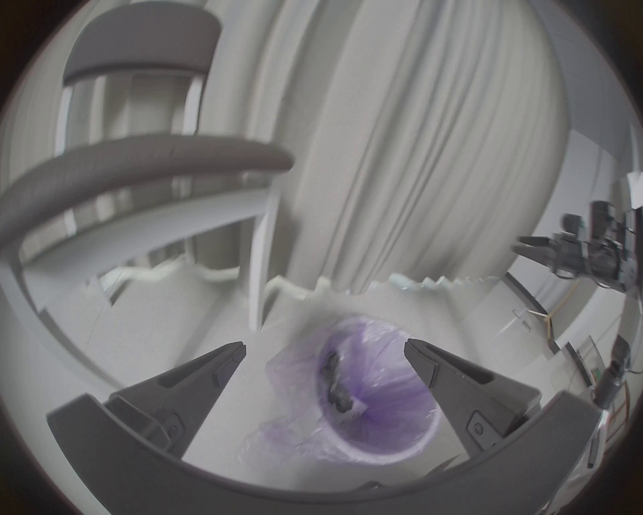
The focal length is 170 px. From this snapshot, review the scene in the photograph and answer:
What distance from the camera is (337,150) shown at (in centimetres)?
38.0

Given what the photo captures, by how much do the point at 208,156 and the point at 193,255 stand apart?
1.873 ft

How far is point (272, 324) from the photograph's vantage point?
49.3 centimetres

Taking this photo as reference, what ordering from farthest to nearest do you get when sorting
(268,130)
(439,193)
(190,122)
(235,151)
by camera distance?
(439,193)
(190,122)
(268,130)
(235,151)

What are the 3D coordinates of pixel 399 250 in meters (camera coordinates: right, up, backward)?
(0.328, 0.028, -0.682)

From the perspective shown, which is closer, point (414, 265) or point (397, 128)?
point (397, 128)

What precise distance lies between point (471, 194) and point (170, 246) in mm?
1233

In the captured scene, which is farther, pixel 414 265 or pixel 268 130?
pixel 414 265

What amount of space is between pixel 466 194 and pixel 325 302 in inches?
30.18

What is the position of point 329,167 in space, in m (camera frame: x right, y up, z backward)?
(0.021, 0.226, -0.406)

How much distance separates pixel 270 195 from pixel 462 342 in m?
0.97

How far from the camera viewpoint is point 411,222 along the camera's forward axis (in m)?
0.61

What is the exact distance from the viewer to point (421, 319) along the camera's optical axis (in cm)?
69.5

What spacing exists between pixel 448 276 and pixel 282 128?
1215 mm

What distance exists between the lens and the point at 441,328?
2.206ft

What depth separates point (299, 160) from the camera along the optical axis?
1.284 feet

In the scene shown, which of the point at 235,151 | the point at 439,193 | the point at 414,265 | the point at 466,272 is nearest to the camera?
the point at 235,151

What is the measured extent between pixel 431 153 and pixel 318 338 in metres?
0.55

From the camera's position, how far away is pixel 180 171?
106mm

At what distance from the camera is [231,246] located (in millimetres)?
527

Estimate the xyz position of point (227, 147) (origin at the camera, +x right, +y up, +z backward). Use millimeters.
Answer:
(-90, 107, -138)

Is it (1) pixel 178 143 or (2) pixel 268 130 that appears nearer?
(1) pixel 178 143

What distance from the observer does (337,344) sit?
0.930 ft
